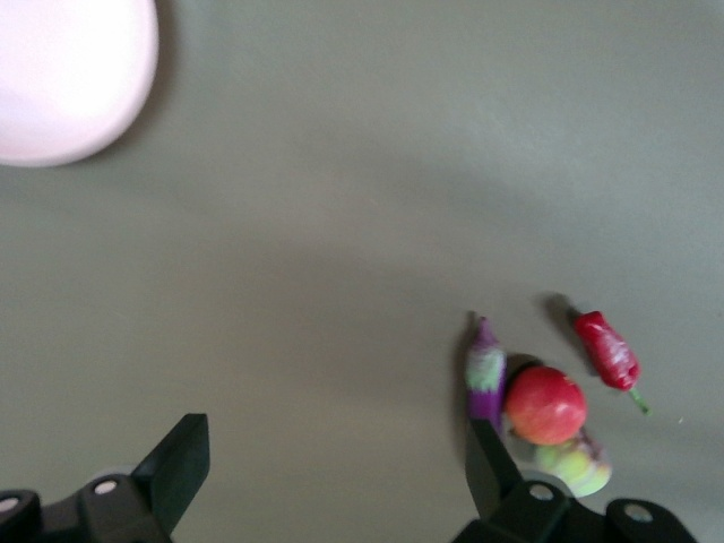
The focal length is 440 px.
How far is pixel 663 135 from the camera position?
0.40m

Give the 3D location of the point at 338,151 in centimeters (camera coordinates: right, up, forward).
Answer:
(-2.2, 10.2, 35.8)

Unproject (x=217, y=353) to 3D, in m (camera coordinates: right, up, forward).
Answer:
(-0.140, -0.073, 0.415)

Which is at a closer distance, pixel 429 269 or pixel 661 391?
pixel 429 269

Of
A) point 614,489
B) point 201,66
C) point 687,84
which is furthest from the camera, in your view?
point 614,489

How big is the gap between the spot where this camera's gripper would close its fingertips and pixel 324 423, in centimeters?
32.2

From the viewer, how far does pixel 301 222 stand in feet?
1.24

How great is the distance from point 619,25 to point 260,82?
292 mm

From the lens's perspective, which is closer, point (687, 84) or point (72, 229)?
point (72, 229)

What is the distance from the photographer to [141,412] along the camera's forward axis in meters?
0.43

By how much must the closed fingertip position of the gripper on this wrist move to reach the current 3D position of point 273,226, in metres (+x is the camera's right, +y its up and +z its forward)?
(-0.069, 0.105, 0.211)

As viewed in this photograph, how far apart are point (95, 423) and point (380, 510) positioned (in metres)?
0.34

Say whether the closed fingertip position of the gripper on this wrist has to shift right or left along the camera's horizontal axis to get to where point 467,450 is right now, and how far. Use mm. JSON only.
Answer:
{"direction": "right", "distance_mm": 45}

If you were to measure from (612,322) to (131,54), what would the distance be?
50.9 cm

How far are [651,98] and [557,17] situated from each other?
0.12 metres

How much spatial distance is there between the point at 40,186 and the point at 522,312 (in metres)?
0.44

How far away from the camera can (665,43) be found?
36.4 cm

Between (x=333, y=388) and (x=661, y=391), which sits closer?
(x=333, y=388)

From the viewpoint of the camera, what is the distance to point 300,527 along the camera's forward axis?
1.733ft

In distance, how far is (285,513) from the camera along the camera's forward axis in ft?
1.69

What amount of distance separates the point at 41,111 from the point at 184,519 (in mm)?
437

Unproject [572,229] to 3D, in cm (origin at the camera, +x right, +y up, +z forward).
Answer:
(20.1, 4.6, 42.2)

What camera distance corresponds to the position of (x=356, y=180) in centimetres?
37.0

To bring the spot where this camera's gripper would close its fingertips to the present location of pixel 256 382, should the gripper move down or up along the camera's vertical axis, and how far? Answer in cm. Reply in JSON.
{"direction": "down", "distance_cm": 4.4}

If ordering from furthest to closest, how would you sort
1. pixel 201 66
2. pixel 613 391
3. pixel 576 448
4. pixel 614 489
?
pixel 614 489 → pixel 613 391 → pixel 576 448 → pixel 201 66

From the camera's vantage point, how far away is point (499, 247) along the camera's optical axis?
0.42 m

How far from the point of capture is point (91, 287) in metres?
0.37
